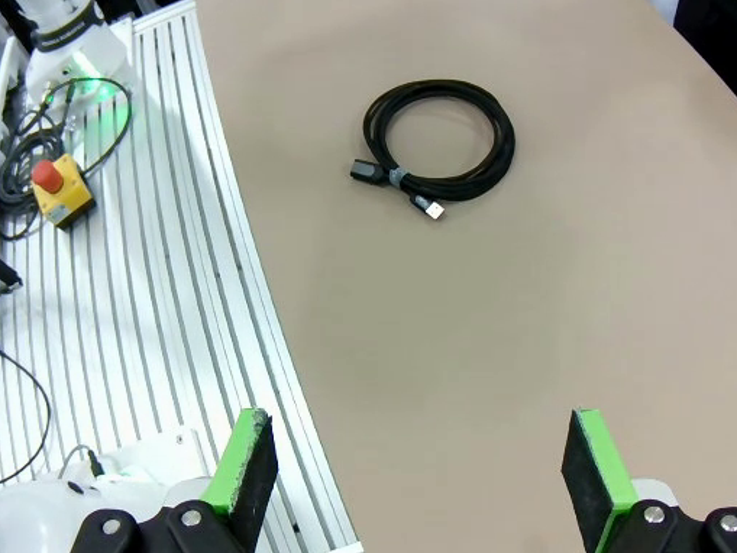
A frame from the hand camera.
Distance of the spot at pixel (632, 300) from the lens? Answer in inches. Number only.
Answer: 16.7
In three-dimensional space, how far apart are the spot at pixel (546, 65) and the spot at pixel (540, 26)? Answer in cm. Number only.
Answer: 7.5
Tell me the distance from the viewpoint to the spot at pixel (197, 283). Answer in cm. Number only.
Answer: 64.0
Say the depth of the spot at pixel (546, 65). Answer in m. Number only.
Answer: 0.548
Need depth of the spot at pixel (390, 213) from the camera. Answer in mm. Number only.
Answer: 481
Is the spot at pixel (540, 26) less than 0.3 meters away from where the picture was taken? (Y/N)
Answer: N.
